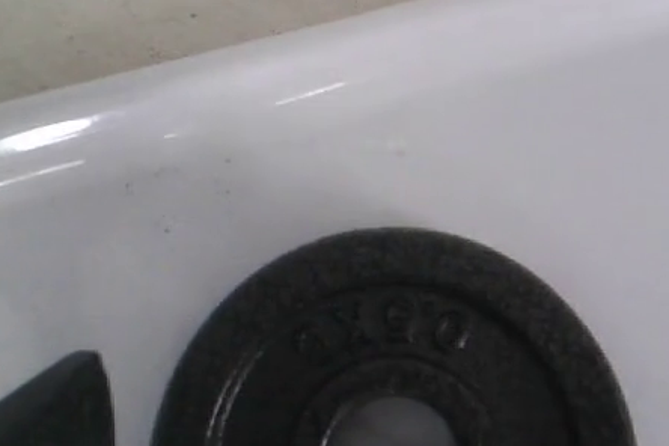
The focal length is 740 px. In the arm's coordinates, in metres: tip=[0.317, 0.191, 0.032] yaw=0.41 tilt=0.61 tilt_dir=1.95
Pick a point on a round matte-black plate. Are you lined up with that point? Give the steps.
Round matte-black plate: pixel (534, 380)
Spot straight below the gripper: (405, 402)
Gap right in the image ≈ 0.025 m
Gap up in the image ≈ 0.004 m
Image right, in the arm's axes = (cos(yaw), sin(yaw)) = (cos(0.41), sin(0.41)) = (0.917, 0.399)
Image up, in the arm's axes = (-sin(yaw), cos(yaw)) = (-0.399, 0.917)
Move = gap right × image right + gap up × image up = 0.025 × (0.917, 0.399) + 0.004 × (-0.399, 0.917) = (0.021, 0.014) m
New position = tip + move = (0.317, 0.191) + (0.021, 0.014) = (0.338, 0.205) m
Distance to move = √(0.021² + 0.014²) = 0.025 m
Lined up (within 0.02 m)? 0.025 ≥ 0.02, so no
